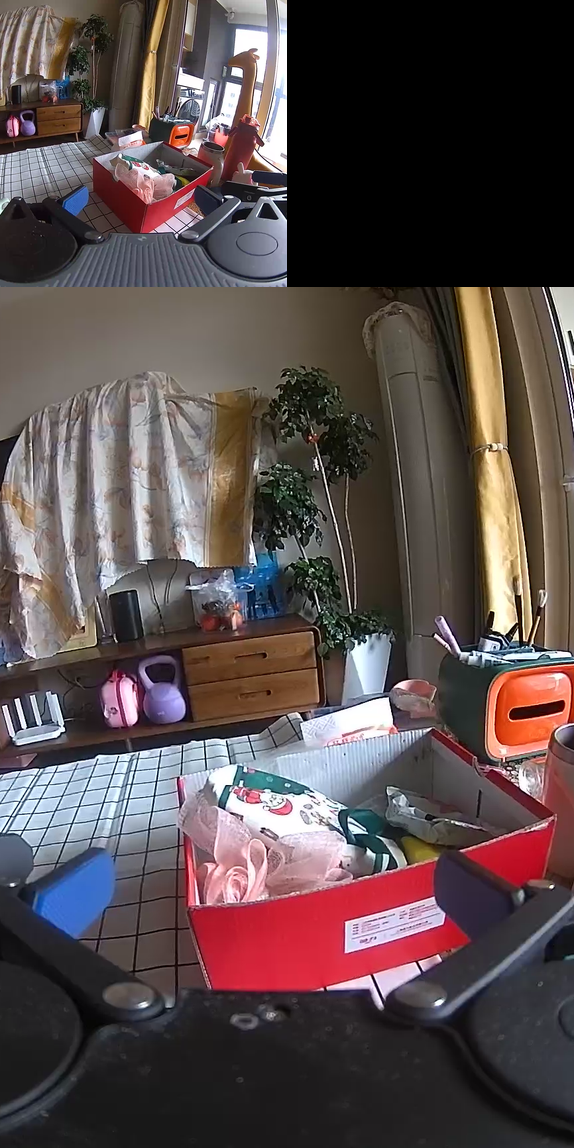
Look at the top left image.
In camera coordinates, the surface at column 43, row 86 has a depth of 145 centimetres.
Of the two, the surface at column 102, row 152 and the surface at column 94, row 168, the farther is the surface at column 102, row 152.
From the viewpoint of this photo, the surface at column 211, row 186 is 51 centimetres away.
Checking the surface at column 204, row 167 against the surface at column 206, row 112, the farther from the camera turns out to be the surface at column 206, row 112.
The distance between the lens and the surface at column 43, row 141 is 165 centimetres.
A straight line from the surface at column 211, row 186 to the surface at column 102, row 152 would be 44 centimetres long.
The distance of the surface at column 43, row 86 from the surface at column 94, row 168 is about 154 centimetres.
